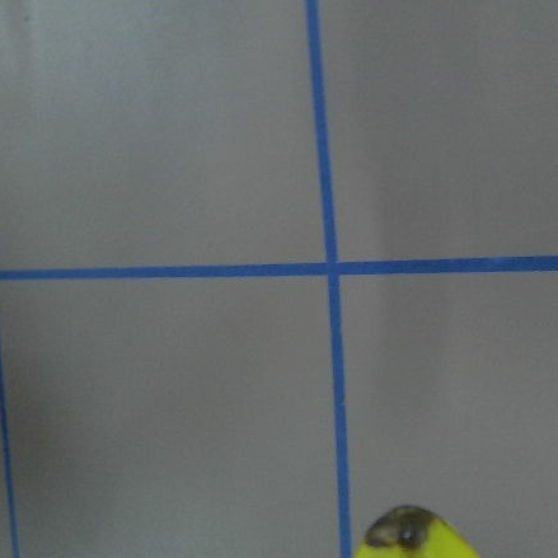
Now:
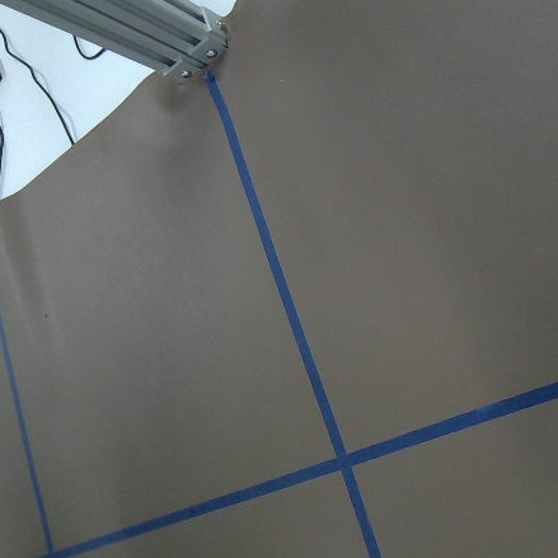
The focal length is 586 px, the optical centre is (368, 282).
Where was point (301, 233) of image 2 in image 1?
[360, 11]
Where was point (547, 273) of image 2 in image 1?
out of view
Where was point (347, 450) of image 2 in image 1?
[340, 259]
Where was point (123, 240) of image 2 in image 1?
out of view
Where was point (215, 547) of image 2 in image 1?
[172, 311]
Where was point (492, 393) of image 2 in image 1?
[511, 246]
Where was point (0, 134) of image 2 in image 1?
out of view
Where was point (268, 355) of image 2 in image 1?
[282, 137]
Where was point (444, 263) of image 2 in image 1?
[511, 97]
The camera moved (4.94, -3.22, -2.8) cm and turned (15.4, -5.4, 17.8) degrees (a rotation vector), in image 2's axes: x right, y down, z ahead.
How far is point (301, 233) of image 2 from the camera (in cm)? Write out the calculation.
Match in image 1: (360, 11)
Lens distortion: small
Corrected for the turn = (360, 11) rotated by (-15.4, 5.4, -17.8) degrees = (360, 189)
Shift in x = 360 - 301 = 59 px
Pixels from centre = 360 - 368 = -8 px
Depth = (focal length * move right - pixels from centre * move ahead) / shift = (586 * 4.94 - (-8) * (-2.8)) / 59 = (2894.84 - 22.4) / 59 = 2872.44 / 59 = 48.7 cm
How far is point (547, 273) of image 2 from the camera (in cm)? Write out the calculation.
Match in image 1: out of view, so can't triangulate
Depth by eye: about 39.1 cm
